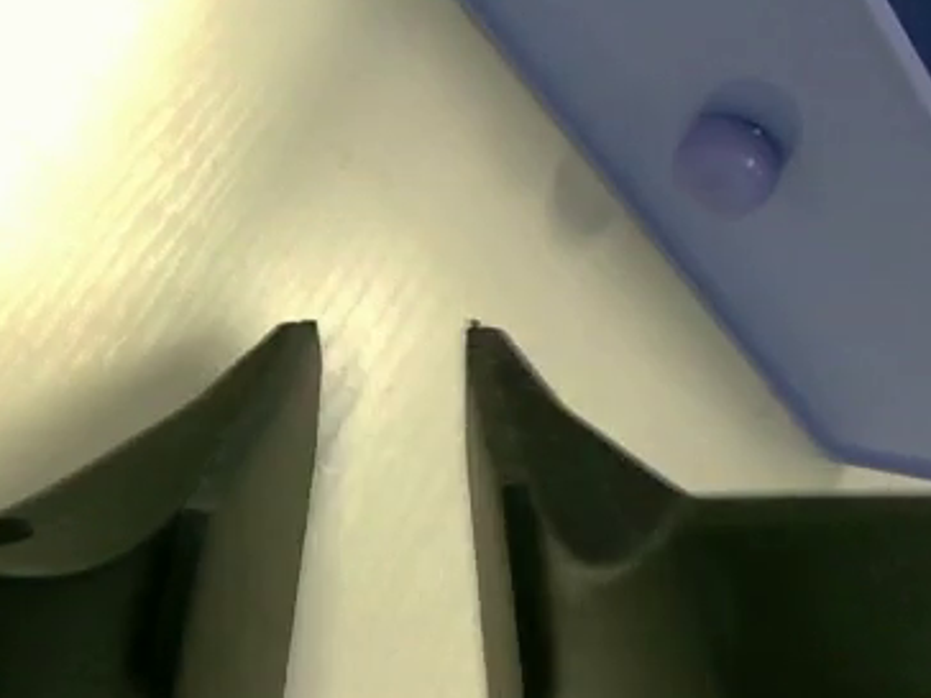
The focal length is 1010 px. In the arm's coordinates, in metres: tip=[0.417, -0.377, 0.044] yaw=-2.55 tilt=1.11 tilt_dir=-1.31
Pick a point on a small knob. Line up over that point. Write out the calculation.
Small knob: at (730, 159)
Where the gripper would land: (323, 350)
Gap right in the picture ≈ 0.063 m
Gap up in the picture ≈ 0.033 m
Picture right, in the arm's axes = (cos(yaw), sin(yaw)) = (cos(-2.55), sin(-2.55)) = (-0.830, -0.558)
Picture up, in the arm's axes = (-sin(yaw), cos(yaw)) = (0.558, -0.830)
Move = gap right × picture right + gap up × picture up = 0.063 × (-0.830, -0.558) + 0.033 × (0.558, -0.830) = (-0.034, -0.063) m
Target = tip + move = (0.417, -0.377) + (-0.034, -0.063) = (0.383, -0.440) m
Distance to move = √((-0.034)² + (-0.063)²) = 0.072 m
Lined up before moving (within 0.02 m)? 0.072 ≥ 0.02, so no
